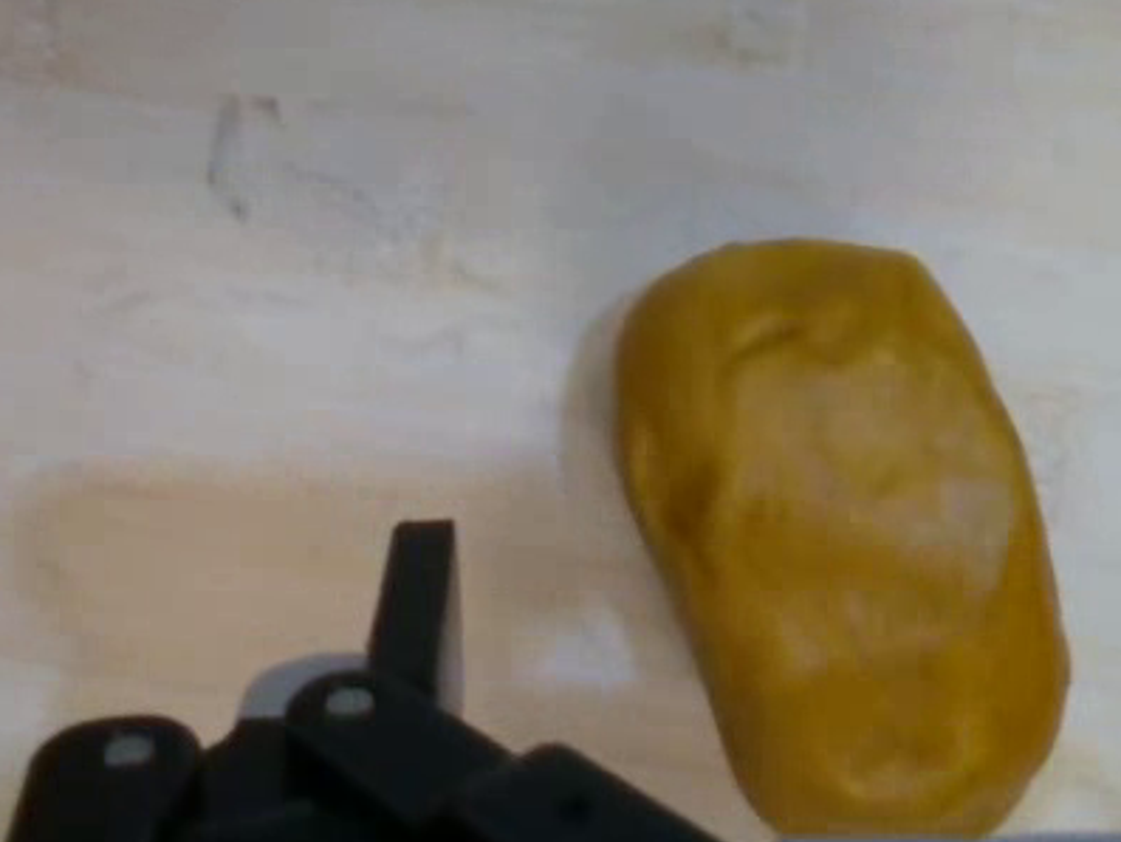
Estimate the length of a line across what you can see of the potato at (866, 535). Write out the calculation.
Physical size ≈ 5.4 cm
Edges: (676, 610), (1028, 472)
Apparent size = √((1028 - 676)² + (610 - 472)²) = 378 px
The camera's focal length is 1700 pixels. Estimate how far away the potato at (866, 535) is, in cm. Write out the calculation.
Distance from the camera = focal length × physical size / apparent size = 1700 × 5.4 / 378 = 24.3 cm
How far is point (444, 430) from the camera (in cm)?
29.2
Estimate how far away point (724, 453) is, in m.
0.24
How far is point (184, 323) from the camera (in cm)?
29.6
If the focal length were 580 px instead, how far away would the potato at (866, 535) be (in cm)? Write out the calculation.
Distance from the camera = focal length × physical size / apparent size = 580 × 5.4 / 378 = 8.3 cm
